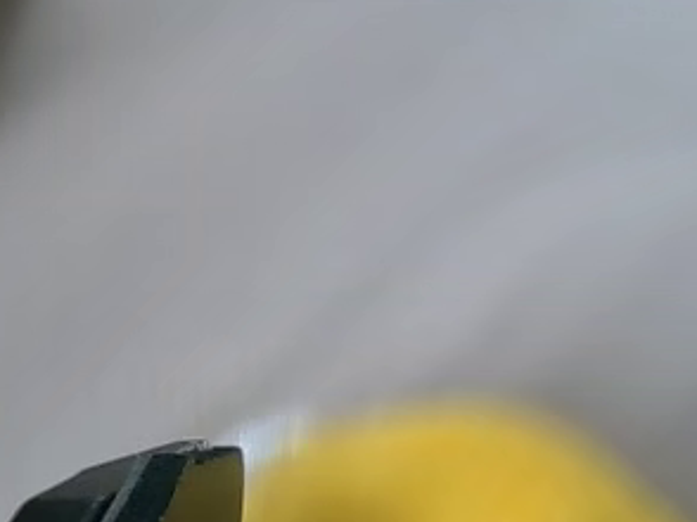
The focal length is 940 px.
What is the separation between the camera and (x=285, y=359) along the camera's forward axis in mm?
153

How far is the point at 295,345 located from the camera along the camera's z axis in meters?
0.155

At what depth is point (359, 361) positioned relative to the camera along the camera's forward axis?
150 millimetres

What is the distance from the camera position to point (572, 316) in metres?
0.150

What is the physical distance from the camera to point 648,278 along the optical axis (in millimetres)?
153

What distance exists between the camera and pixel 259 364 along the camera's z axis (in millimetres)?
154

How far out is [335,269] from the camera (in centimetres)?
16.6

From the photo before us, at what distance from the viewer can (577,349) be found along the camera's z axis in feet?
0.473
